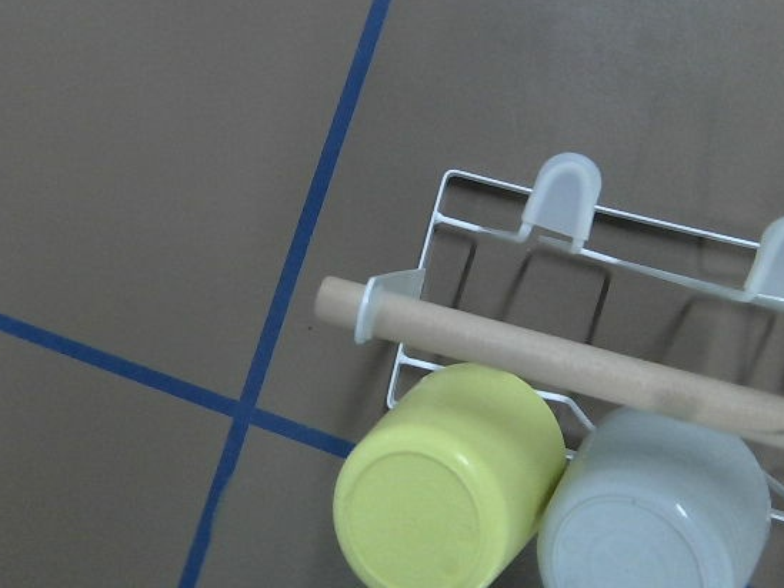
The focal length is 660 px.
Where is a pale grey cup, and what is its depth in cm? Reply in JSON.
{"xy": [654, 510], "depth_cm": 19.5}
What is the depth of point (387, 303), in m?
0.189
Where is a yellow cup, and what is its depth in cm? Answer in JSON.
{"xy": [447, 488], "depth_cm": 20.0}
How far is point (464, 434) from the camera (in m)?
0.209
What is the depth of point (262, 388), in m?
0.370
